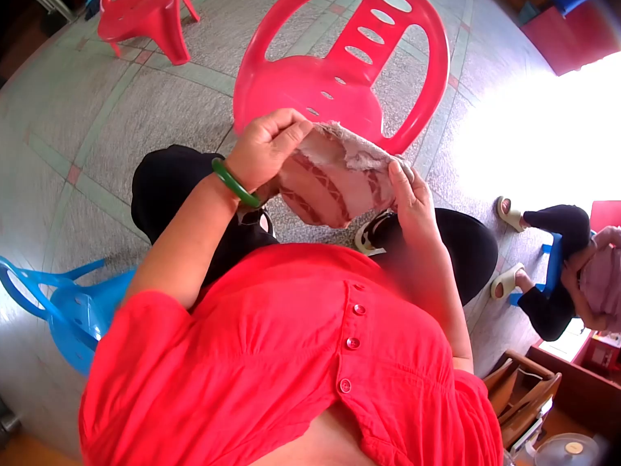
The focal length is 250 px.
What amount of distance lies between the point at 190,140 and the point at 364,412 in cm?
85.9

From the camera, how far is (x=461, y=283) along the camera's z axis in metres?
0.45

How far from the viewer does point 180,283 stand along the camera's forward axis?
0.901 ft

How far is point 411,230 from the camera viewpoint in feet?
1.04

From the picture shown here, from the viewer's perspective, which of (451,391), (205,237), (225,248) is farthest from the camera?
(225,248)

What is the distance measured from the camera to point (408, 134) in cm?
49.5

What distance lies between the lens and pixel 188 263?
0.27 meters

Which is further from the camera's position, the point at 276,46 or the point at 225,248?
the point at 276,46

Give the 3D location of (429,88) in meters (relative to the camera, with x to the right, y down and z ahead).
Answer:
(0.254, -0.296, 0.416)

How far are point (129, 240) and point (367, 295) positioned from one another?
82.7 cm

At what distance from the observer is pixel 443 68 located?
37.4 cm

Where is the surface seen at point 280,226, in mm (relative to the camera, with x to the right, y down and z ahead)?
(-95, -21, 790)

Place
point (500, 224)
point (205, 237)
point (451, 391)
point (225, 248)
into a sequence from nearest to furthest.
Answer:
point (451, 391) → point (205, 237) → point (225, 248) → point (500, 224)

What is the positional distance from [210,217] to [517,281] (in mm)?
1244

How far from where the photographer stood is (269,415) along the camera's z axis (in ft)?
0.46

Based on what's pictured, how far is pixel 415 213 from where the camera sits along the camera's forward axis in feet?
1.02

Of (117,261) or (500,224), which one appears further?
(500,224)

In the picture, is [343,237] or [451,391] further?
[343,237]

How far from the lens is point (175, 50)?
63.4 centimetres

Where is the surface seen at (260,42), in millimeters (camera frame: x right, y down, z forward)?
(-103, -443, 449)

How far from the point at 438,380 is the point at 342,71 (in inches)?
26.04

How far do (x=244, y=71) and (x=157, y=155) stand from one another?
0.32m

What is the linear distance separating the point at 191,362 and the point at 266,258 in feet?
0.63
